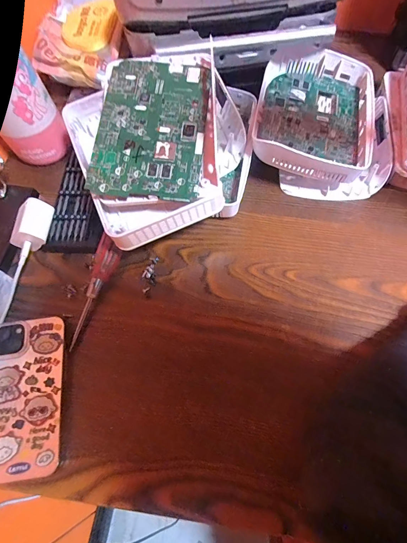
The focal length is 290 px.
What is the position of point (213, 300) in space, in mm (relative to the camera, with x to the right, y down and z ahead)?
(12, 34, 307)

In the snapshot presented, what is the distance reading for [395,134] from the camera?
343 mm

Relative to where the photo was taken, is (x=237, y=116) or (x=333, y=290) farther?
(x=237, y=116)

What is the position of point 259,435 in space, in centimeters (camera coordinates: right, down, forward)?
(5.4, 15.7, 24.9)

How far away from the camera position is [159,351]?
0.289 m

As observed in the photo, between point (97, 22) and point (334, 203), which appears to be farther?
point (97, 22)

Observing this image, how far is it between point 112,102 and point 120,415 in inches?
12.26

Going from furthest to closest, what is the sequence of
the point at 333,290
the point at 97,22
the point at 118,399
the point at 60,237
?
the point at 97,22
the point at 60,237
the point at 333,290
the point at 118,399

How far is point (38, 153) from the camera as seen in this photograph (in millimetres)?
390

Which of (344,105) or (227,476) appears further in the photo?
(344,105)

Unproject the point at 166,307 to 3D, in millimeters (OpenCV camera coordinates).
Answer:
(-38, 41, 308)

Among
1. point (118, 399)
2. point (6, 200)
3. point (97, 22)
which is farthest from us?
point (97, 22)

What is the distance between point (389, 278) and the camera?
300 mm

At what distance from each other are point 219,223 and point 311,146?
0.139 m

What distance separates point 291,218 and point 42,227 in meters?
0.278

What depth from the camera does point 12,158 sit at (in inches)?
15.98

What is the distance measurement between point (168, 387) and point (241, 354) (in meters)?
0.080

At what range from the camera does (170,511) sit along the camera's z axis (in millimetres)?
223

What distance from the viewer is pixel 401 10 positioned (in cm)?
38.3

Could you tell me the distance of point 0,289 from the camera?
1.001 ft

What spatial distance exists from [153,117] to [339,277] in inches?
10.10

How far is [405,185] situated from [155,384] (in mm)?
373

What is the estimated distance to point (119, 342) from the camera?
0.967 ft
